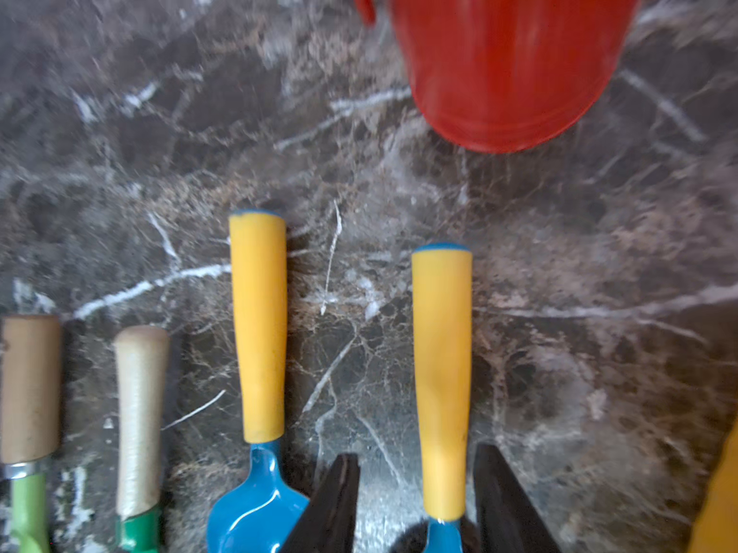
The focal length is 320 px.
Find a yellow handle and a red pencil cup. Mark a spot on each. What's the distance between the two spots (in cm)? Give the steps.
Yellow handle: at (441, 379), depth ≈ 12.7 cm
Red pencil cup: at (508, 74), depth ≈ 10.1 cm
Gap in the image plane ≈ 9.8 cm
Depth gap = 12.7 - 10.1 = 2.6 cm
Total distance = √(gap in the image plane² + depth gap²) = √(9.8² + 2.6²) = 10.1 cm
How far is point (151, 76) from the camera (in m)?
0.204
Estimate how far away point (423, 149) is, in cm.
15.6
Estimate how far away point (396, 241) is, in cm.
15.7
